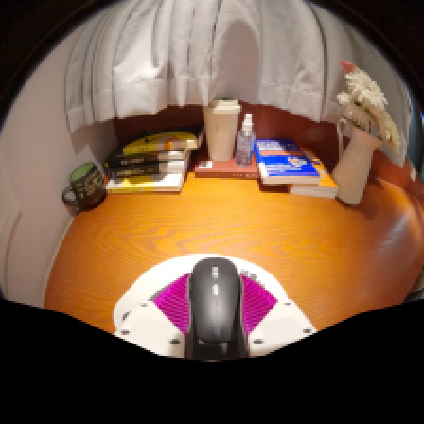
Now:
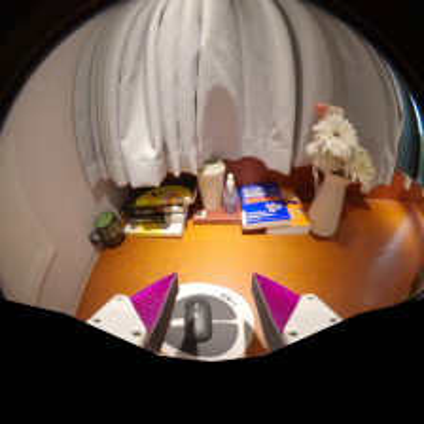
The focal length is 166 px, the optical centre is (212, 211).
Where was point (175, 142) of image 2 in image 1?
[183, 65]
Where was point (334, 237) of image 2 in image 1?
[360, 207]
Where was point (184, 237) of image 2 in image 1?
[183, 192]
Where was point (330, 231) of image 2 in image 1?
[356, 199]
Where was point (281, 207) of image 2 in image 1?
[305, 163]
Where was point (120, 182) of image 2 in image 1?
[104, 115]
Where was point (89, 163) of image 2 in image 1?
[74, 105]
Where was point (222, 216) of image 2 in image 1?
[233, 168]
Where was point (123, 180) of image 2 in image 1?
[109, 112]
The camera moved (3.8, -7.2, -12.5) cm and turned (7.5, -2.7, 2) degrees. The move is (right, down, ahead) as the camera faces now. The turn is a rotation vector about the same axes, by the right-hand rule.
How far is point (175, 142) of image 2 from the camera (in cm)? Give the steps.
Same point in image 1: (183, 65)
Lens distortion: too large to triangulate
Estimated depth ≈ 36.6 cm
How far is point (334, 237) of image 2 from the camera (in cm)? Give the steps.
Same point in image 1: (360, 207)
Lens distortion: too large to triangulate
Estimated depth ≈ 44.3 cm
